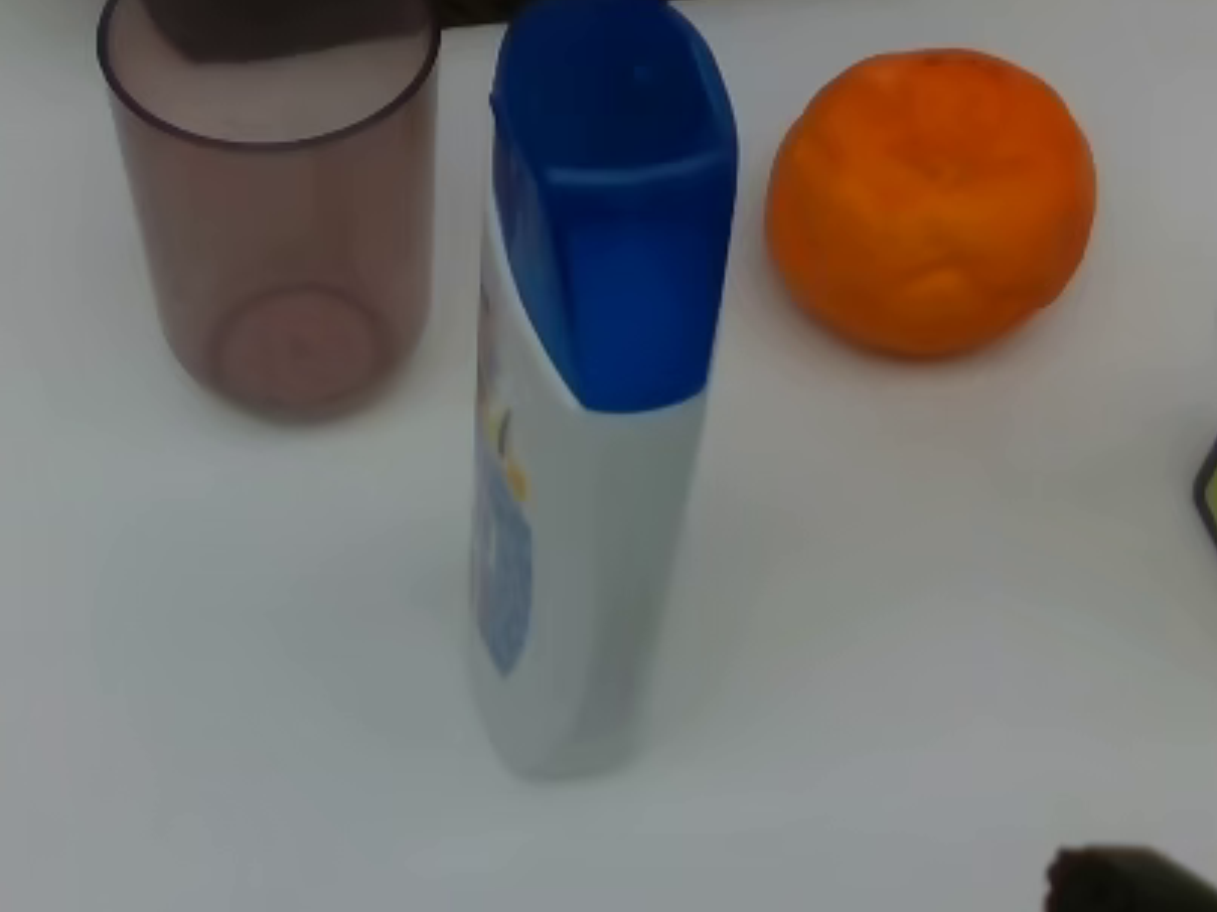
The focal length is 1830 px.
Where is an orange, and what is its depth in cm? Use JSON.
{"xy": [931, 194], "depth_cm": 41.0}
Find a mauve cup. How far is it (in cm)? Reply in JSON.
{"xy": [267, 52], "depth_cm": 40.9}
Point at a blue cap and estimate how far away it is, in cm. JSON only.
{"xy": [611, 98], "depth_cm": 26.4}
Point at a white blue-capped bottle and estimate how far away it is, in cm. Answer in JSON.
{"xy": [611, 197], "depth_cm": 25.4}
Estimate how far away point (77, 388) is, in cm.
44.5
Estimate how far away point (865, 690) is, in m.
0.397
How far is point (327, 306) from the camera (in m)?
0.401
